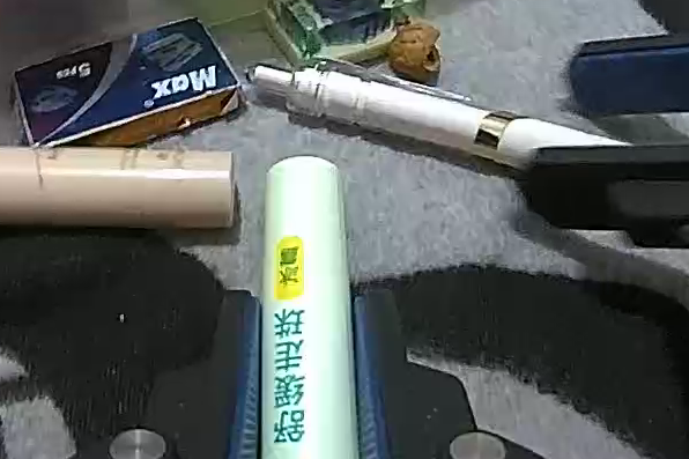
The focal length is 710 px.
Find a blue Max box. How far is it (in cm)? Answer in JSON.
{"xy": [127, 83], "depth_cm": 15.4}
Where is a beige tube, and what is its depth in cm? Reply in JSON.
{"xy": [46, 187], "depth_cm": 12.9}
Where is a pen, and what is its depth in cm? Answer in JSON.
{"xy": [393, 106], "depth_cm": 15.5}
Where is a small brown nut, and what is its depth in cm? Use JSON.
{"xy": [416, 54], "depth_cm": 16.7}
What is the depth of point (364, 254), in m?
0.139
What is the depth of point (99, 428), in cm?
11.1
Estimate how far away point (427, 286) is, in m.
0.135
